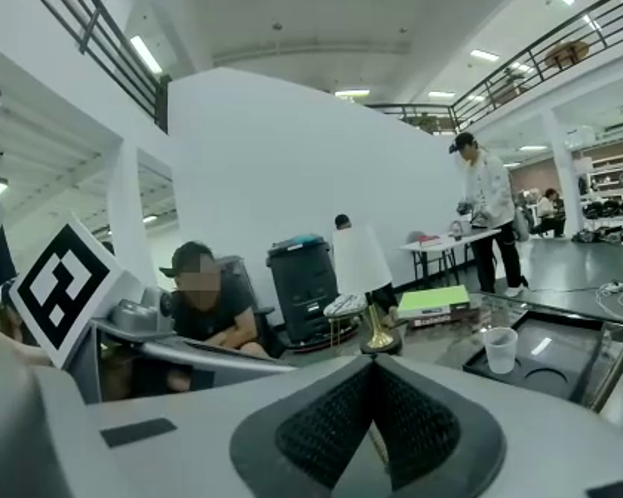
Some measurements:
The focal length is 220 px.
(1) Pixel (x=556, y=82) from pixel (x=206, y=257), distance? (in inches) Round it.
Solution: 188 in
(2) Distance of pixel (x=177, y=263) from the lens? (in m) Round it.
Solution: 0.97 m
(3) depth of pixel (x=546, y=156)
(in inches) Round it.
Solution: 109 in
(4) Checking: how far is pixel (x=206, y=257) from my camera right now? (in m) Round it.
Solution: 1.04 m
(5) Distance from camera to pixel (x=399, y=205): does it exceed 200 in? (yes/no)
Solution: No
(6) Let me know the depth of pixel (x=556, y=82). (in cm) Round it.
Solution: 157 cm
